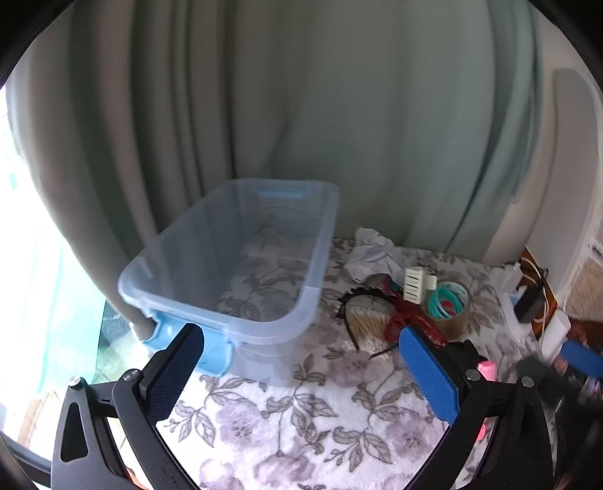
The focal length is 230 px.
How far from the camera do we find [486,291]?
377 millimetres

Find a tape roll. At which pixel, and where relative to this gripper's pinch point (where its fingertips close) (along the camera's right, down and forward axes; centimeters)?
(458, 317), offset (22.3, 4.8, 13.0)

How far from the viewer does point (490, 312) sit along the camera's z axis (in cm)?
33.2

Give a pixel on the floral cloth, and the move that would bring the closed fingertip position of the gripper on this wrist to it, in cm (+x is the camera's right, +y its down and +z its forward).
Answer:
(302, 415), offset (0.3, 15.7, 10.4)

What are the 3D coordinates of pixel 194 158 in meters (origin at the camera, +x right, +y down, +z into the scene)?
(-0.184, -0.174, 0.349)

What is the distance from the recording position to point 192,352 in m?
0.09

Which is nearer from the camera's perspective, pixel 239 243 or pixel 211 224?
pixel 211 224

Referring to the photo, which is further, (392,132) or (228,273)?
(228,273)

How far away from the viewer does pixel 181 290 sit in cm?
29.1

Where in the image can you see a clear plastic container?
[158, 281]

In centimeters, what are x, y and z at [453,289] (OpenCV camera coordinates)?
(25.0, 5.2, 31.4)

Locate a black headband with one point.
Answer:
[349,305]

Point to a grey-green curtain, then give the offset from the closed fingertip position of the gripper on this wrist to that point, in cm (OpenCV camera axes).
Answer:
(302, 113), offset (0.5, -28.5, 21.5)

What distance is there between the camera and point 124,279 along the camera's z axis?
7.60 inches

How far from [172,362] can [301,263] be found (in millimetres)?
394

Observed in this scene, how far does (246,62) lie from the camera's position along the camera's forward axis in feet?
0.94

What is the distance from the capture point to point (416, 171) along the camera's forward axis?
370 millimetres

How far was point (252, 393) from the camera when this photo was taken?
25.8 centimetres

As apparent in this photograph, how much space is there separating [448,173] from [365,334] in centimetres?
31.4

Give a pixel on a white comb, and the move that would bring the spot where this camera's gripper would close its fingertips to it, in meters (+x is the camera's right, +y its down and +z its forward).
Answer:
(413,283), offset (0.167, 0.002, 0.178)

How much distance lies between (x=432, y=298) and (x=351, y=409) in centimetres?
19.0

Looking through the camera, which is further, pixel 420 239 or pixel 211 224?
pixel 420 239

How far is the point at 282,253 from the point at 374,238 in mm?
195
